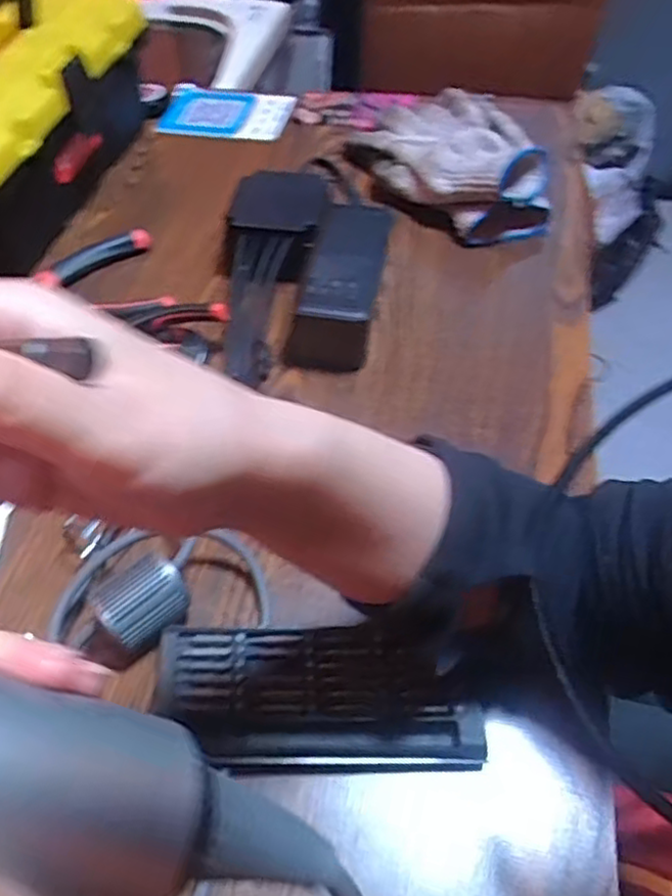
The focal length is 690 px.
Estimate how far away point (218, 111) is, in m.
0.707
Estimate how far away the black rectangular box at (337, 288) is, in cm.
50.0
